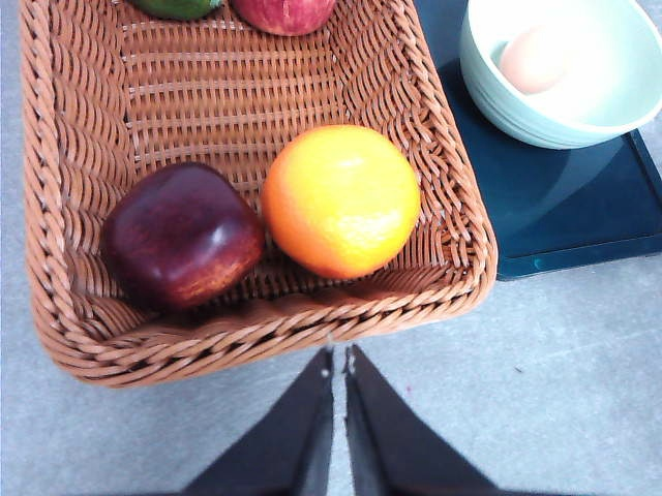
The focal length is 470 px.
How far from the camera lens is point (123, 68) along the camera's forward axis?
0.270 meters

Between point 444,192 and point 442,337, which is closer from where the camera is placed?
point 444,192

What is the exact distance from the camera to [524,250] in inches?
11.87

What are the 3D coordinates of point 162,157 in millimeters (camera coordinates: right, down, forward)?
(-100, -49, 259)

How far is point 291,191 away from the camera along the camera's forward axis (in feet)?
0.689

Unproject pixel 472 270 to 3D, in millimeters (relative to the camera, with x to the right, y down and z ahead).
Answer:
(60, 11, 220)

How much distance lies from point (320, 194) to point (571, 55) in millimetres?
257

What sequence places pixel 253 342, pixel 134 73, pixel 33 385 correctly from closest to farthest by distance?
pixel 253 342 < pixel 33 385 < pixel 134 73

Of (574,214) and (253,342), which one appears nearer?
(253,342)

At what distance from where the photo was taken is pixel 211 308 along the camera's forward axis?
0.766 feet

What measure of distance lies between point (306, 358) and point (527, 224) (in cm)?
16.8

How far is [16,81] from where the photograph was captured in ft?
0.883

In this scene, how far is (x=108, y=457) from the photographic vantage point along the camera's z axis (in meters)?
0.217

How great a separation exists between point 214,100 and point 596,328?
0.273 m

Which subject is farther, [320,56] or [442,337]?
[320,56]

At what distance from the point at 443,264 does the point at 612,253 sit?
5.77 inches

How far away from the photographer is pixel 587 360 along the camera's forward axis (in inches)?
11.37

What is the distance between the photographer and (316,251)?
0.212 meters

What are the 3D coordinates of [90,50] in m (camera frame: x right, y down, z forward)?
(-0.132, -0.103, 0.246)

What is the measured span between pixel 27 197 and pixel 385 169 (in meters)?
0.148

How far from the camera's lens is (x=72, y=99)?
8.58 inches

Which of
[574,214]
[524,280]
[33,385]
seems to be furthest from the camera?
[574,214]

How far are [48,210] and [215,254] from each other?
0.219ft
